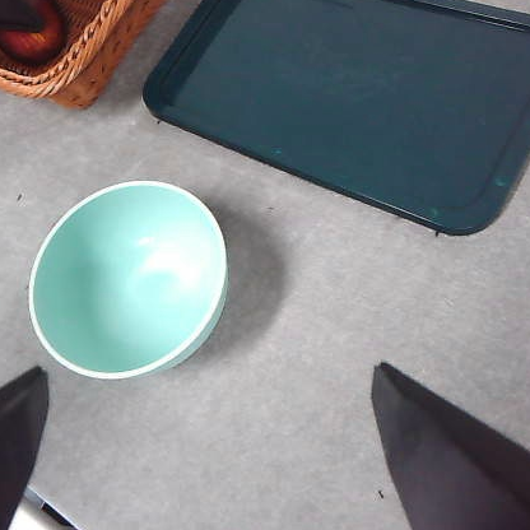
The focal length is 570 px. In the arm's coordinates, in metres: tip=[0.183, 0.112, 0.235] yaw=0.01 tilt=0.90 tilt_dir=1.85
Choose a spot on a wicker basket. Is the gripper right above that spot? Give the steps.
Wicker basket: pixel (105, 23)
Going straight down, the gripper lands at: (334, 486)
Gap right in the image ≈ -0.123 m
Gap up in the image ≈ 0.294 m
Image right, in the arm's axes = (cos(yaw), sin(yaw)) = (cos(0.01), sin(0.01)) = (1.000, 0.010)
Image up, in the arm's axes = (-sin(yaw), cos(yaw)) = (-0.010, 1.000)
Move = gap right · image right + gap up · image up = -0.123 · (1.000, 0.010) + 0.294 · (-0.010, 1.000) = (-0.126, 0.293) m
Goal = tip + move = (0.183, 0.112) + (-0.126, 0.293) = (0.057, 0.405) m
Distance to move = √((-0.126)² + 0.293²) = 0.319 m
Lined up (within 0.02 m)? 0.319 ≥ 0.02, so no
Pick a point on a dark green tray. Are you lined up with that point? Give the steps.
Dark green tray: pixel (405, 100)
Going straight down, the gripper lands at: (334, 486)
Gap right in the image ≈ 0.069 m
Gap up in the image ≈ 0.234 m
Image right, in the arm's axes = (cos(yaw), sin(yaw)) = (cos(0.01), sin(0.01)) = (1.000, 0.010)
Image up, in the arm's axes = (-sin(yaw), cos(yaw)) = (-0.010, 1.000)
Move = gap right · image right + gap up · image up = 0.069 · (1.000, 0.010) + 0.234 · (-0.010, 1.000) = (0.067, 0.235) m
Goal = tip + move = (0.183, 0.112) + (0.067, 0.235) = (0.250, 0.347) m
Distance to move = √(0.067² + 0.235²) = 0.244 m
Lined up (within 0.02 m)? 0.244 ≥ 0.02, so no
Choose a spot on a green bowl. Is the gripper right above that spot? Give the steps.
Green bowl: pixel (130, 269)
Going straight down, the gripper lands at: (334, 486)
Gap right in the image ≈ -0.121 m
Gap up in the image ≈ 0.134 m
Image right, in the arm's axes = (cos(yaw), sin(yaw)) = (cos(0.01), sin(0.01)) = (1.000, 0.010)
Image up, in the arm's axes = (-sin(yaw), cos(yaw)) = (-0.010, 1.000)
Move = gap right · image right + gap up · image up = -0.121 · (1.000, 0.010) + 0.134 · (-0.010, 1.000) = (-0.122, 0.133) m
Goal = tip + move = (0.183, 0.112) + (-0.122, 0.133) = (0.061, 0.245) m
Distance to move = √((-0.122)² + 0.133²) = 0.180 m
Lined up (within 0.02 m)? 0.180 ≥ 0.02, so no
